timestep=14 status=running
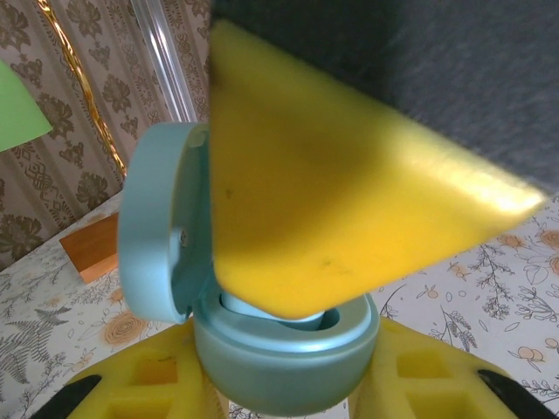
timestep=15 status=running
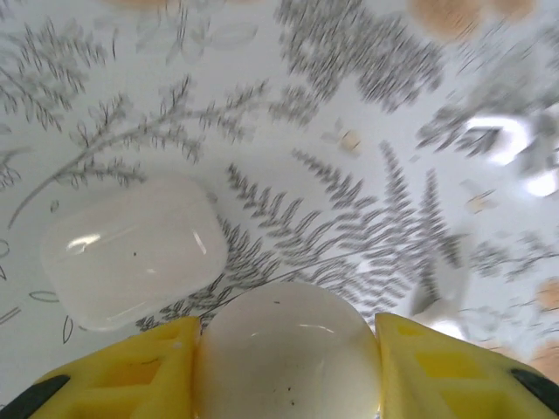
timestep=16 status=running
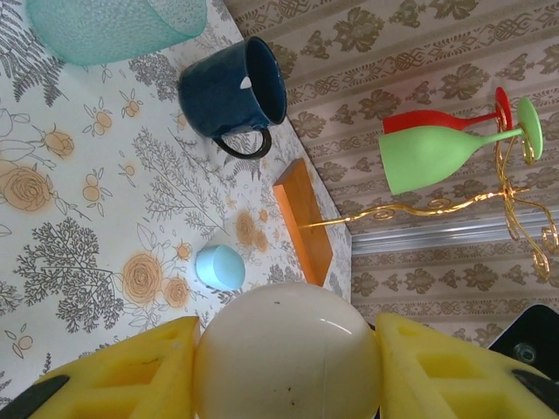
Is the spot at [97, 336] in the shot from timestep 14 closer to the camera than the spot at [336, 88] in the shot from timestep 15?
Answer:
no
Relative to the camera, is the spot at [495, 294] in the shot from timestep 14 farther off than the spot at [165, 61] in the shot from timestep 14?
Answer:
no
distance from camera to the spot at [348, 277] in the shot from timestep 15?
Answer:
153 mm
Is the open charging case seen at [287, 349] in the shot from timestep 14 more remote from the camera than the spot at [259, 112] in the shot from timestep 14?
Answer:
yes
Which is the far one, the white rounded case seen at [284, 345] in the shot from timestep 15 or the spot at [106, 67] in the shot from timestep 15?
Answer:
the spot at [106, 67] in the shot from timestep 15
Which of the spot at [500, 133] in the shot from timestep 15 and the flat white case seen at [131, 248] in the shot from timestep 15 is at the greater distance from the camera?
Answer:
the spot at [500, 133] in the shot from timestep 15
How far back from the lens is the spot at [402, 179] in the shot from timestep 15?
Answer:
161 mm
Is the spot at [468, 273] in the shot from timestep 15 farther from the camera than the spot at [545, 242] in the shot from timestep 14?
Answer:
no
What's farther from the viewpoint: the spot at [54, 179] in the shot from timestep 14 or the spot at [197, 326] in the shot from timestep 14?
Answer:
the spot at [54, 179] in the shot from timestep 14
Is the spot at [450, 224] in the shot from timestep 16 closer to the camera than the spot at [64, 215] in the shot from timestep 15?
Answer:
no
